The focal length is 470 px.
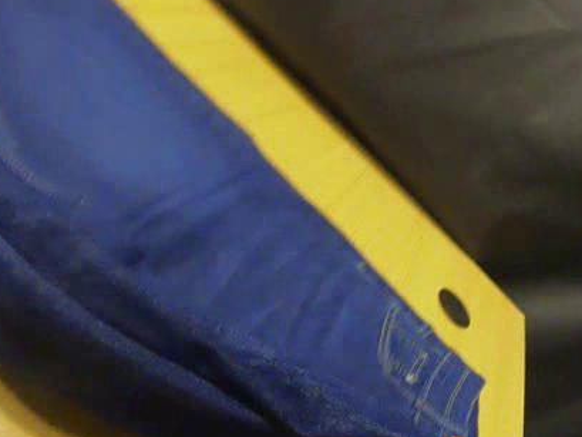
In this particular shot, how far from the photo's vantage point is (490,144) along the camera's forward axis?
1.716 feet

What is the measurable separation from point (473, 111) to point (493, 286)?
29.8 centimetres

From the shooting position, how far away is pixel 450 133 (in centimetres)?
53.8

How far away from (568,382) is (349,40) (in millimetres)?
748

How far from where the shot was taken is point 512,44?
45.1 cm

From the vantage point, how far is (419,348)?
0.39m

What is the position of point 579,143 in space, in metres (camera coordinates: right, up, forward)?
(0.347, 0.114, 0.471)

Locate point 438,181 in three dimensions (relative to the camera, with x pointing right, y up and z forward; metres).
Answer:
(0.195, 0.058, 0.581)

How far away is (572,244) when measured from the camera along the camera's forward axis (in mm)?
559

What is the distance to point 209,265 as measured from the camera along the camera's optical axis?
1.033ft

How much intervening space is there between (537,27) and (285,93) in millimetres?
320

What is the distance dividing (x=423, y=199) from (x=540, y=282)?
9.57 inches

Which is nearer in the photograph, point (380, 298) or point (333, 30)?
point (380, 298)

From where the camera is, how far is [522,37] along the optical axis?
0.44m

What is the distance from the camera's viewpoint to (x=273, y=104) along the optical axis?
533mm

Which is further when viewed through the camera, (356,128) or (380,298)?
(356,128)

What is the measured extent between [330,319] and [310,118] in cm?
31.8

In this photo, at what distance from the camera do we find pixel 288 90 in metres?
0.58

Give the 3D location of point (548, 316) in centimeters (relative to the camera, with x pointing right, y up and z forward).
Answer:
(40.8, -18.1, 63.1)

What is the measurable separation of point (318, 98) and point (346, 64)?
0.238ft

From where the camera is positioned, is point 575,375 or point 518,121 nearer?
point 518,121
